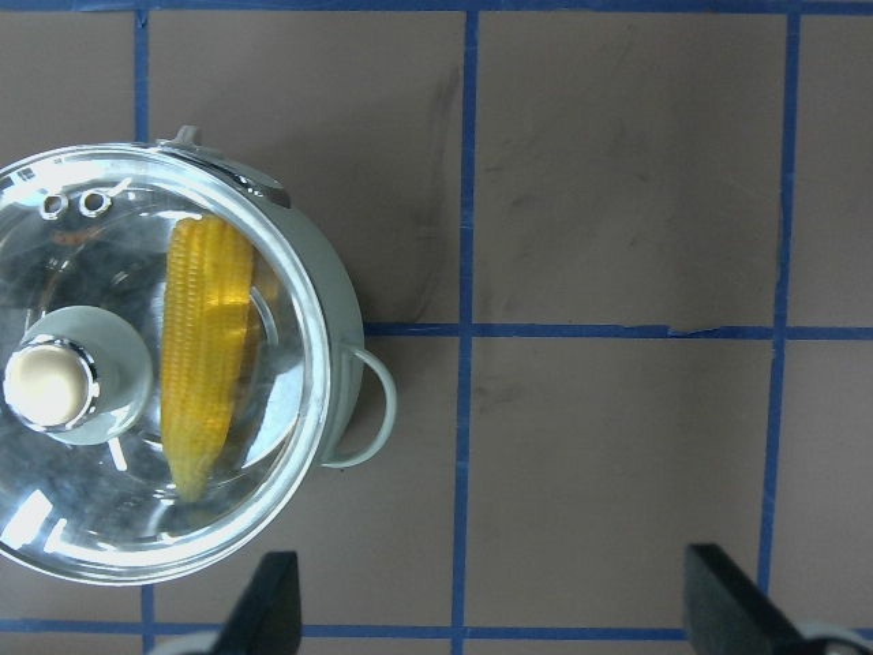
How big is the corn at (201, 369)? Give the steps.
Real size ≈ 16.8 cm
Opposite edges: (191, 500), (213, 216)
Size in the image = √((213 - 191)² + (500 - 216)²) = 285 px
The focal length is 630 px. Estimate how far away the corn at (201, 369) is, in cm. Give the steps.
Distance from the camera = focal length · real size / size in the image = 630 · 16.8 / 285 = 37.1 cm
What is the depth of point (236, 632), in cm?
11.1
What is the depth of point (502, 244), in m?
0.47
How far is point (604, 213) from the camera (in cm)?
46.7
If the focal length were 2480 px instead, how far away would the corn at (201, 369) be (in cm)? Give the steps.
Distance from the camera = focal length · real size / size in the image = 2480 · 16.8 / 285 = 146.2 cm
